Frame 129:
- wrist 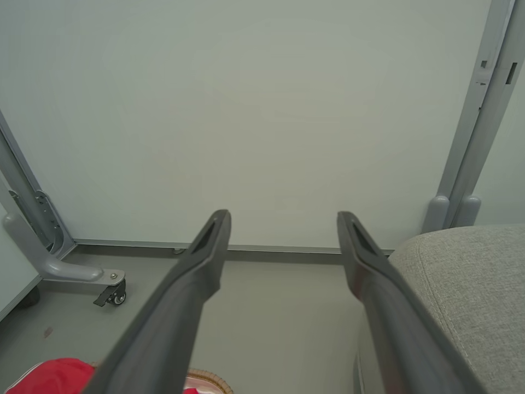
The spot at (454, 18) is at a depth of 0.394 m.
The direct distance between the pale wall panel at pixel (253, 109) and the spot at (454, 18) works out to 0.359 m.
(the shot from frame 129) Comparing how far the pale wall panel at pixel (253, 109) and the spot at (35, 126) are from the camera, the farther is the spot at (35, 126).
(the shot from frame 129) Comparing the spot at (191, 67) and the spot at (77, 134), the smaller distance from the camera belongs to the spot at (191, 67).
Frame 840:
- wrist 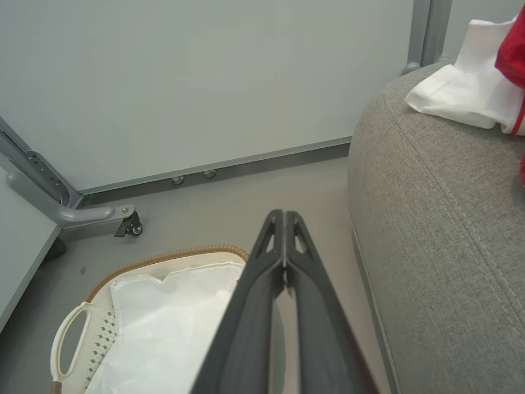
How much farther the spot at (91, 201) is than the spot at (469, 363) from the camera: 0.741 m.
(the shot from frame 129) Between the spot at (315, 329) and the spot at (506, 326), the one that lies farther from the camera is the spot at (315, 329).
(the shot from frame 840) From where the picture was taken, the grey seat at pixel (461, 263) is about 0.177 m away.
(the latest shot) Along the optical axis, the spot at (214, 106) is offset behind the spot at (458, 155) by 0.416 m.
